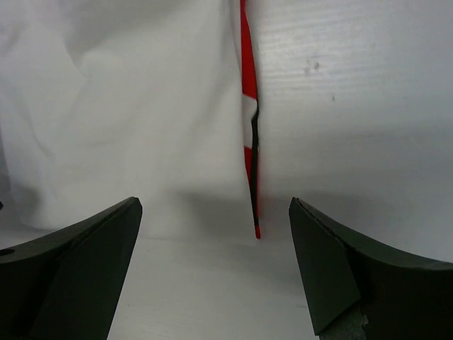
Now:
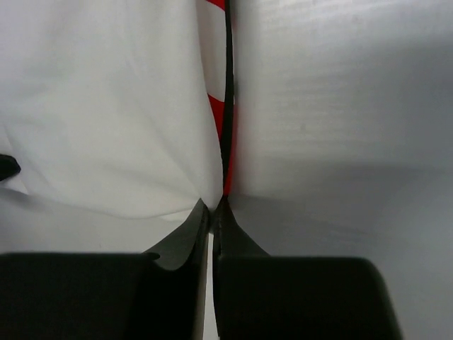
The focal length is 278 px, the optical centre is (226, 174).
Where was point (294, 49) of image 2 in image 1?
[291, 160]
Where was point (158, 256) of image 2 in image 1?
on the gripper
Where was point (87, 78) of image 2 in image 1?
[141, 170]
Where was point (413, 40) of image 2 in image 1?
[352, 160]
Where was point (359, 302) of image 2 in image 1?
on the gripper
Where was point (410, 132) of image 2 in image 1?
[357, 205]
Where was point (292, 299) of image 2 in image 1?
on the gripper
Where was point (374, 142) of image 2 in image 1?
[339, 211]
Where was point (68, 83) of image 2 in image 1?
[123, 172]
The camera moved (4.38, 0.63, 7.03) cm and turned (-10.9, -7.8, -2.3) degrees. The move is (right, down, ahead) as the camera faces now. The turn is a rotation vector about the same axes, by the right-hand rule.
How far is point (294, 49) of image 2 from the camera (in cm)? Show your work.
Same point in image 1: (291, 160)
Lens distortion: small
Corrected for the turn = (291, 160) rotated by (10.9, 7.8, 2.3) degrees = (337, 108)
Disparity in y = 108 - 49 = 59 px
Pixels from centre = 108 - 174 = -66 px
Depth = (focal length * move down - pixels from centre * move ahead) / disparity = (278 * 0.63 - (-66) * 7.03) / 59 = (175.14 - (-463.98)) / 59 = 639.12 / 59 = 10.8 cm
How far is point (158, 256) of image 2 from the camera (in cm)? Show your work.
Same point in image 1: it moves with the camera, so can't triangulate
Depth by eye ≈ 7.2 cm
